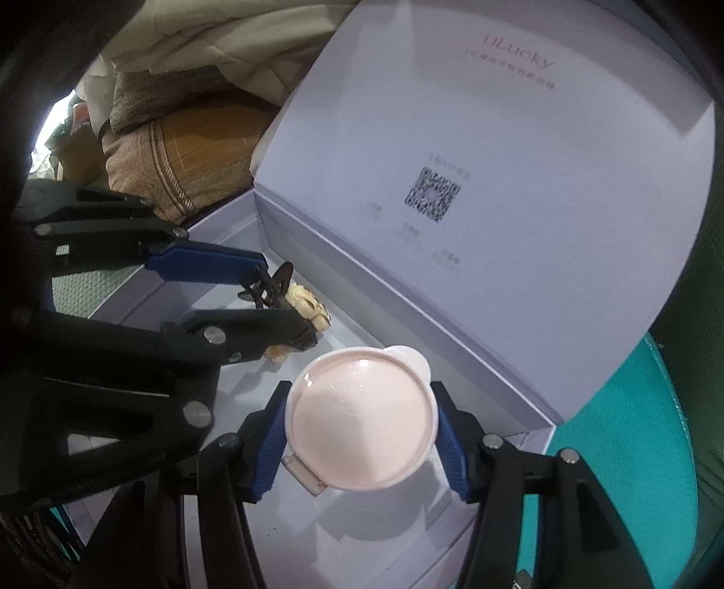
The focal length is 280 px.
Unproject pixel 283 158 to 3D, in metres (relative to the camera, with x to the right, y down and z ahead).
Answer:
(-0.049, -0.097, 0.154)

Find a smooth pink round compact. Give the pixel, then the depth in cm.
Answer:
(362, 418), 10.3 cm

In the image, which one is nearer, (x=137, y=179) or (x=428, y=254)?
(x=428, y=254)

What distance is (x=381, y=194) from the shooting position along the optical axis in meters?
0.133

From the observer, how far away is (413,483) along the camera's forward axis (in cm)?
14.7

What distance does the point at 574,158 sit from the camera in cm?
8.4

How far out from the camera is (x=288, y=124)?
14.7 cm

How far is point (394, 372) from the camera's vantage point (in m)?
0.111

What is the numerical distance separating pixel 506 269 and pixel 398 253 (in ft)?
0.176

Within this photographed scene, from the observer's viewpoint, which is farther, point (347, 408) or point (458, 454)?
point (347, 408)

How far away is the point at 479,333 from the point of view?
0.420 feet

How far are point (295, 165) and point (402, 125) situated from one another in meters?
0.070

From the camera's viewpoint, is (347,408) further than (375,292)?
No

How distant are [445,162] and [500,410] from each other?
0.137 metres

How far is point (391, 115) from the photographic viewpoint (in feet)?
0.388

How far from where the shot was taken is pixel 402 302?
14.4cm

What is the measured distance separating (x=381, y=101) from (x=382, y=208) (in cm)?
6.2

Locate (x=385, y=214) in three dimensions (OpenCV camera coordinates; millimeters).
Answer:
(13, -48, 135)
